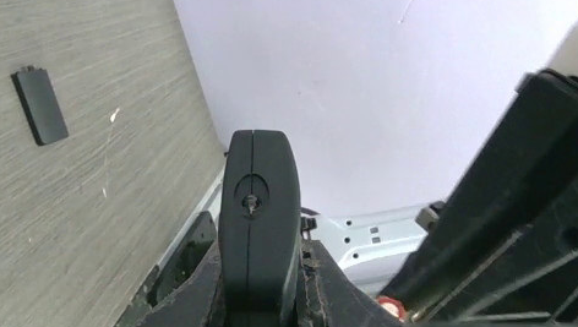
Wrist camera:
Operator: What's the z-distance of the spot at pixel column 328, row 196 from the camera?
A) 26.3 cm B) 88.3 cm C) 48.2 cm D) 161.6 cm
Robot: B
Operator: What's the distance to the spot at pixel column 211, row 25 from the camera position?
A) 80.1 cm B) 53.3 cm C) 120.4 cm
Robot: A
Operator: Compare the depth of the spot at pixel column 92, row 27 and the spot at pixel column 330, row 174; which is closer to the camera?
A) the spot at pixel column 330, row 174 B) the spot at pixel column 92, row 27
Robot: B
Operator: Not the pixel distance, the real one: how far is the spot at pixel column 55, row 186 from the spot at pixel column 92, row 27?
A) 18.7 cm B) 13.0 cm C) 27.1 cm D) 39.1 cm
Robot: A
